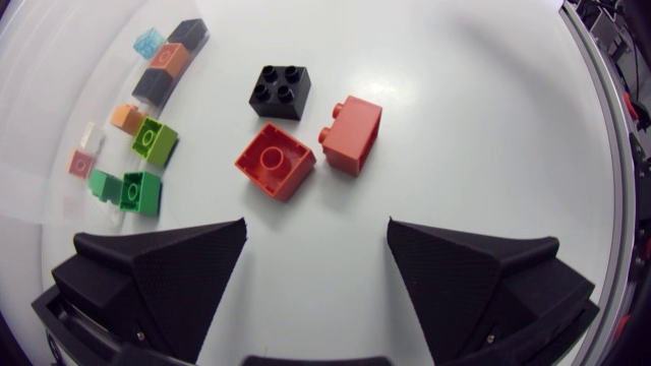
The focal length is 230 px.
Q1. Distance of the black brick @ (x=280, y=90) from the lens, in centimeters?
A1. 13.7

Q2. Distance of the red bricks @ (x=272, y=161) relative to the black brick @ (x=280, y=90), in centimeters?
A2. 4.5

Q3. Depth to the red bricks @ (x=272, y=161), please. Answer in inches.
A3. 5.0

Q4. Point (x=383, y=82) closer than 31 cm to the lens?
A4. yes

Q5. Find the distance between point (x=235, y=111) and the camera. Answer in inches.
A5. 6.4

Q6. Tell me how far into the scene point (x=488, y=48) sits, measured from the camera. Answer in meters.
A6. 0.145

